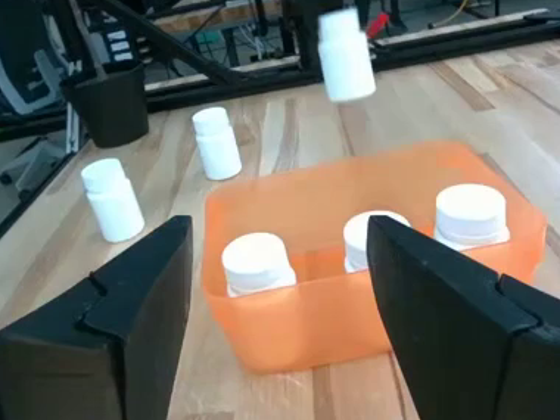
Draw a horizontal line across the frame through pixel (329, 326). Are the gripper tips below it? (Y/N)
N
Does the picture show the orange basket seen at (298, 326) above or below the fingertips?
Below
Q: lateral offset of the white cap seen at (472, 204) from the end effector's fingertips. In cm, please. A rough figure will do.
Right: 11 centimetres
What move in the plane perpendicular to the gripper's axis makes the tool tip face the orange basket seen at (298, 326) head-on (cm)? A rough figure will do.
Right: 2 centimetres and down: 12 centimetres
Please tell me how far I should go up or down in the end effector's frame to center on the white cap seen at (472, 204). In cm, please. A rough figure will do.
Down: 6 centimetres
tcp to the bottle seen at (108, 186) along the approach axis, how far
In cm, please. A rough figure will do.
30 centimetres
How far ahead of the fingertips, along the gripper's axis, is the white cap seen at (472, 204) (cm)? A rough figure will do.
14 centimetres
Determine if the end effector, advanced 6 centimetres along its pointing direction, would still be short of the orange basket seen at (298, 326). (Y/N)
Y
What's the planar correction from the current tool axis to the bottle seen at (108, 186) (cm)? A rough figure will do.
Left: 13 centimetres and down: 12 centimetres
